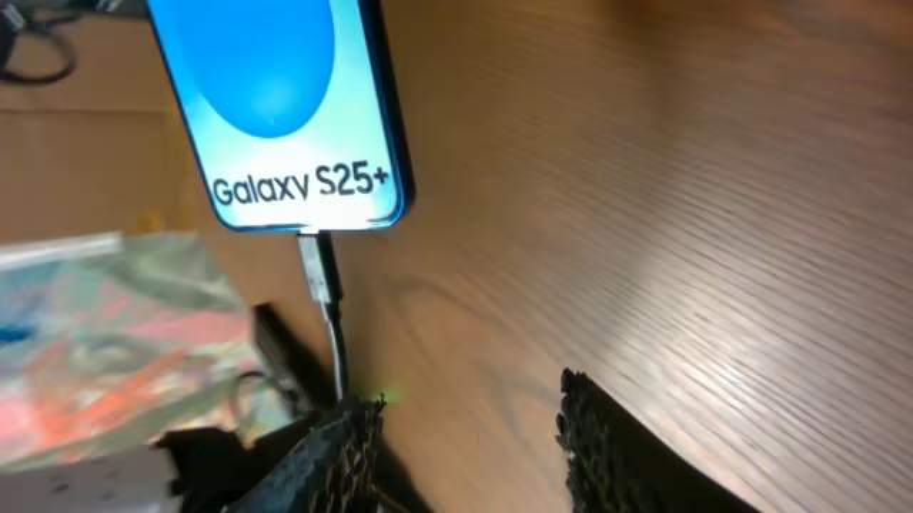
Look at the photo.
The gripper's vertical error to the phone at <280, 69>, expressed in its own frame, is 65 millimeters up.
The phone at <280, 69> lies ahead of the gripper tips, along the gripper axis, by 55 millimeters.
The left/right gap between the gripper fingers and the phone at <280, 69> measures 44 millimeters to the left.
